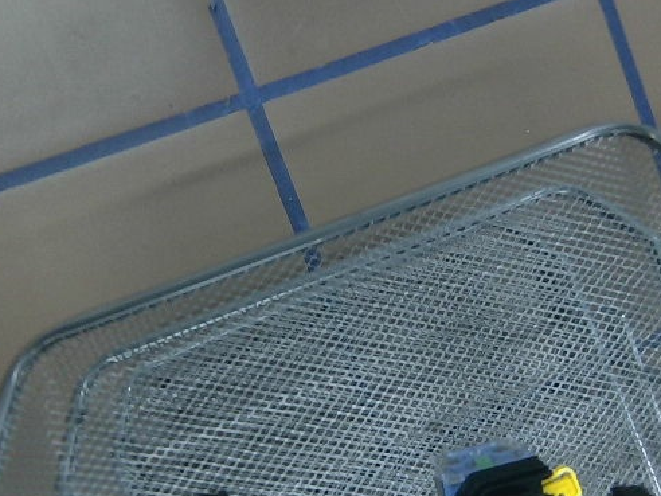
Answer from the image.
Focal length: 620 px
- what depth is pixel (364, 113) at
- 39.1cm from the camera.
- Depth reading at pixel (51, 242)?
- Roughly 37.4cm from the viewpoint.
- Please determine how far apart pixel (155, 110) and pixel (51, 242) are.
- Looks like 9.7cm.
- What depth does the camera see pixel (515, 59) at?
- Depth: 40.0cm.
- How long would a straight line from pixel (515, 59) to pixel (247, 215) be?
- Straight line: 19.7cm.
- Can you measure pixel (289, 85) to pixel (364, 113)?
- I get 4.9cm.
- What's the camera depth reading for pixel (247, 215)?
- Close to 38.2cm.
